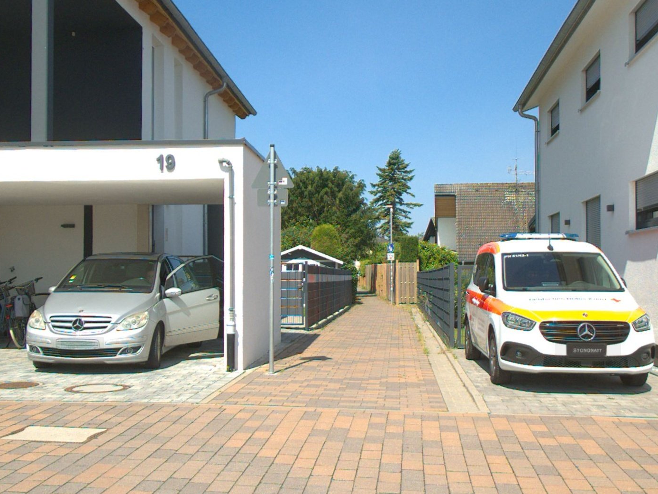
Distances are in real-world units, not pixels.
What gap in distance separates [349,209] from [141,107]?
3345cm

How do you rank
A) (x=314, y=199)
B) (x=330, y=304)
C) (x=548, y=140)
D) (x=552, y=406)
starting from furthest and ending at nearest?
(x=314, y=199), (x=330, y=304), (x=548, y=140), (x=552, y=406)

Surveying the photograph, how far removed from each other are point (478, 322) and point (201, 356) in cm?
428

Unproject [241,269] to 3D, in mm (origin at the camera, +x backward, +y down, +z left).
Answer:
(-10552, 292, 1218)

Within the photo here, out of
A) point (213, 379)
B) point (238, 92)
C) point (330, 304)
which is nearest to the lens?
point (213, 379)

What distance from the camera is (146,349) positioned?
10.1m

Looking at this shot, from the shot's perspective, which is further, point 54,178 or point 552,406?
point 54,178

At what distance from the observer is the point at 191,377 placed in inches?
385

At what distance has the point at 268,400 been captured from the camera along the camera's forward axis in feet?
26.4

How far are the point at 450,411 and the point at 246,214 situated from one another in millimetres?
4424

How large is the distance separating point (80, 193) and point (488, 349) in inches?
277

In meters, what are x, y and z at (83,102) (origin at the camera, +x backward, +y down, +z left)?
(-15.14, -2.75, 4.90)

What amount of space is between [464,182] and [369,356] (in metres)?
51.1

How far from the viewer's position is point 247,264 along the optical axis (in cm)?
1082

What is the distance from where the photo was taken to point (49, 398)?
8.17 metres

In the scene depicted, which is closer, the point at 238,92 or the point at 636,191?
the point at 636,191

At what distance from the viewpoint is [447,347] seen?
1385cm

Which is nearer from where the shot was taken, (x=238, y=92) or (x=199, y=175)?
(x=199, y=175)

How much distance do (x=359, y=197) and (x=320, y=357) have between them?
3478 centimetres

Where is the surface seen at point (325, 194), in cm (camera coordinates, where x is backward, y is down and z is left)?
(-4610, -299, 19)

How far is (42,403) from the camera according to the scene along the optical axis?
7.83m

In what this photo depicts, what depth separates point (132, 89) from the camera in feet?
49.5

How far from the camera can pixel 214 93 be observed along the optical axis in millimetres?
20308
